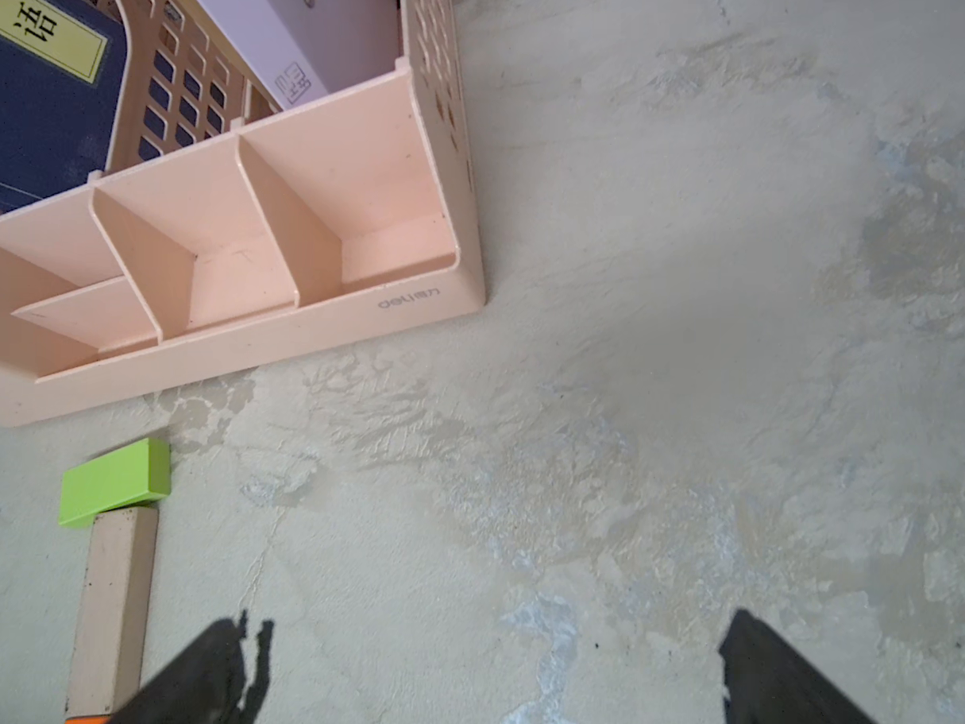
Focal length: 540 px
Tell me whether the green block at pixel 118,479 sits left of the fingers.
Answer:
yes
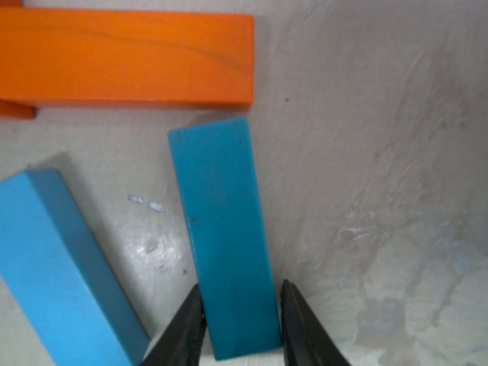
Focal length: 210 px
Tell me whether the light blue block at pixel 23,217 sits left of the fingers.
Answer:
yes
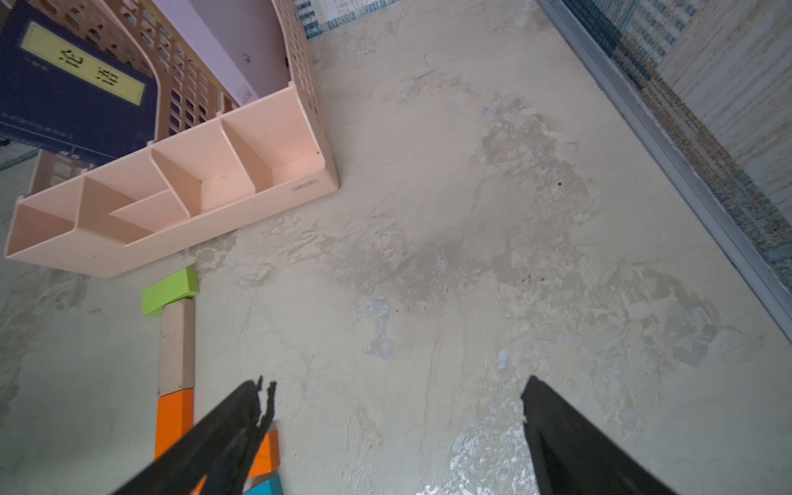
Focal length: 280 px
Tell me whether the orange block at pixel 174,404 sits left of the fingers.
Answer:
yes
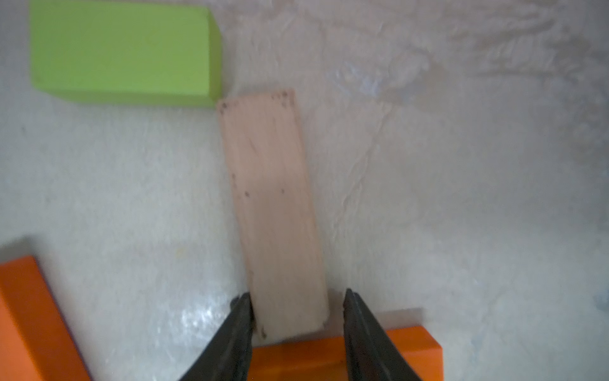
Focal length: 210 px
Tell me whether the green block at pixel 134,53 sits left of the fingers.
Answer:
yes
